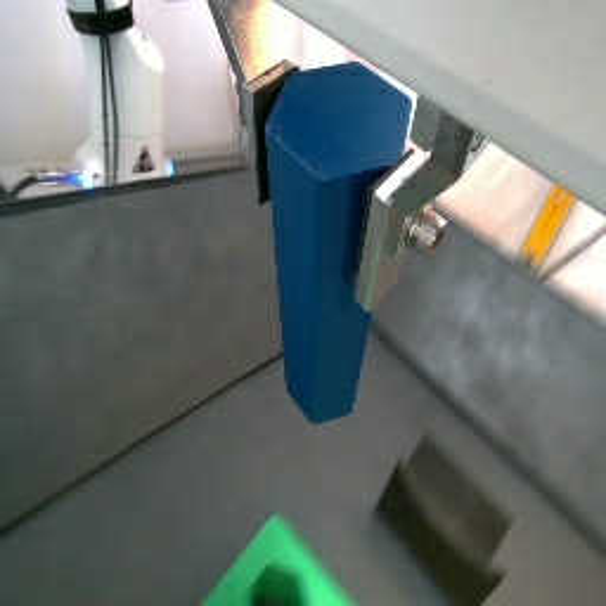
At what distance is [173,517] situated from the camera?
37.5 centimetres

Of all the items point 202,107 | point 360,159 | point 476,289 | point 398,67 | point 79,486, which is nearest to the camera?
point 398,67

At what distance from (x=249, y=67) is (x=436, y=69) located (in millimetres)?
72

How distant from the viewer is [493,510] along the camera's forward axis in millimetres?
432

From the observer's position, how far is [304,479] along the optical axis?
438mm

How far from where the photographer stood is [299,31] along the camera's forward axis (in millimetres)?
913

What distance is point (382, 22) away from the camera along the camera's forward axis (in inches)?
3.09

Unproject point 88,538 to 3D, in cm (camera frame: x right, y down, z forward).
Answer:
(-19.4, 16.4, 34.4)

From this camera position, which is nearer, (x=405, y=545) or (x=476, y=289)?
(x=405, y=545)

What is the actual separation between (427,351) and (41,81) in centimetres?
85.3

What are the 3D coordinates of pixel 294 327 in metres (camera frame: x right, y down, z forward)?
(0.000, 0.008, 0.169)

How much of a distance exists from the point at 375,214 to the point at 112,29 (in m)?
0.524

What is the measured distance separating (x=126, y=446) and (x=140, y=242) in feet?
0.564

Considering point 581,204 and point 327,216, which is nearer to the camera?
point 327,216

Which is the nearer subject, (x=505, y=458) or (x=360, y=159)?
(x=360, y=159)

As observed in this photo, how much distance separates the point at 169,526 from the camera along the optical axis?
0.368 m

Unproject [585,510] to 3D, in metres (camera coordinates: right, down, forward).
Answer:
(0.386, 0.204, 0.489)

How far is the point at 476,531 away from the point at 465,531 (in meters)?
0.013

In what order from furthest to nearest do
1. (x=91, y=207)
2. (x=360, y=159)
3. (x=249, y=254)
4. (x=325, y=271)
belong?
(x=249, y=254)
(x=91, y=207)
(x=325, y=271)
(x=360, y=159)

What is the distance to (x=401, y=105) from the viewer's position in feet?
0.419

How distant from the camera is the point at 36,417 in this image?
350 mm

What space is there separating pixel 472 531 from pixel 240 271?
38.1 centimetres

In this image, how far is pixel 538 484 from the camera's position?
0.515 metres
